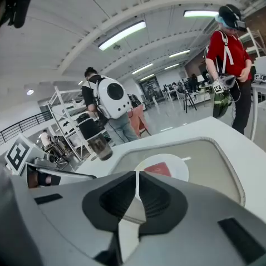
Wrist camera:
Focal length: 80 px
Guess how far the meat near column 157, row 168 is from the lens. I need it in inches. ~8.0 inches
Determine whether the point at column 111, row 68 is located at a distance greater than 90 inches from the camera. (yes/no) yes
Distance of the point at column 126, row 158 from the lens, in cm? ~35.8 centimetres
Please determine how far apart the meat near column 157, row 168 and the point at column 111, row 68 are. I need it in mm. ~4188 millimetres
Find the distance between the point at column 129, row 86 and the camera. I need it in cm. ~471.0 centimetres
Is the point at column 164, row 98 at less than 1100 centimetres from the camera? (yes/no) yes
